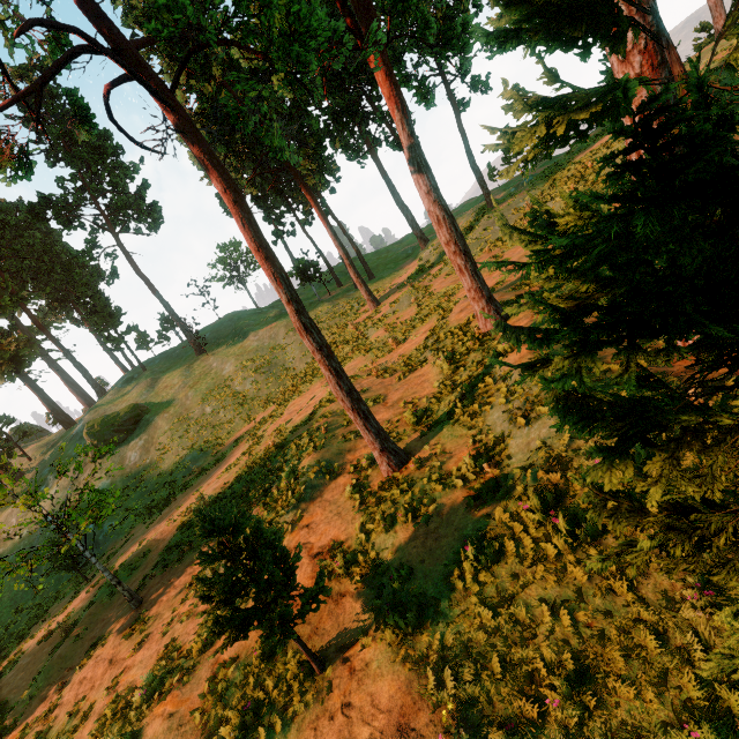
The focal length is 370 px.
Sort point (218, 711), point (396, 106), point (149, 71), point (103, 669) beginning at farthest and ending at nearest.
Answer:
1. point (103, 669)
2. point (396, 106)
3. point (149, 71)
4. point (218, 711)

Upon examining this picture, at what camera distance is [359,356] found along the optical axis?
23.5m

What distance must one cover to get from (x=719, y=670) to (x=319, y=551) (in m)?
8.63

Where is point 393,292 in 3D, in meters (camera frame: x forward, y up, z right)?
(32.88, 6.83, 2.11)

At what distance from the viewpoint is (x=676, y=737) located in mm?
3574

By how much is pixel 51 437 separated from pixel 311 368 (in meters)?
53.6

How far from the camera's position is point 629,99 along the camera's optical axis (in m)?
1.42

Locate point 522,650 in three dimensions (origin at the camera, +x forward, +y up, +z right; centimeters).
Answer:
(498, -379, 206)

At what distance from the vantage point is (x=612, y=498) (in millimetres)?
3578

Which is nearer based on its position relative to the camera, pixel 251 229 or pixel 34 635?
pixel 251 229

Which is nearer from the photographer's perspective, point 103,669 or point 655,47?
point 655,47

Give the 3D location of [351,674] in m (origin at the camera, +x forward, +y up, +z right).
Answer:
(6.17, -5.10, -0.30)

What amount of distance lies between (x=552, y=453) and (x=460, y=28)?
54.2ft

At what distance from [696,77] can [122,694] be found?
16.1 metres

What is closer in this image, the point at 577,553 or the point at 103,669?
the point at 577,553

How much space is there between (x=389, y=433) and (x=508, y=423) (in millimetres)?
5028

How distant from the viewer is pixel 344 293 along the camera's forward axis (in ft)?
139

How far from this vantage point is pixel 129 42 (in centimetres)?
769

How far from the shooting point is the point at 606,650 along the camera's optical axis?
14.4ft

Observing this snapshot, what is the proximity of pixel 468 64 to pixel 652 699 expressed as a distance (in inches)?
725

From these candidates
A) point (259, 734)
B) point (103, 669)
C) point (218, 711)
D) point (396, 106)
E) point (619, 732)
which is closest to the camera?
point (619, 732)

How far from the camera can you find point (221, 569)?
12.9 metres

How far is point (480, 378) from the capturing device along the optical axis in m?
11.0
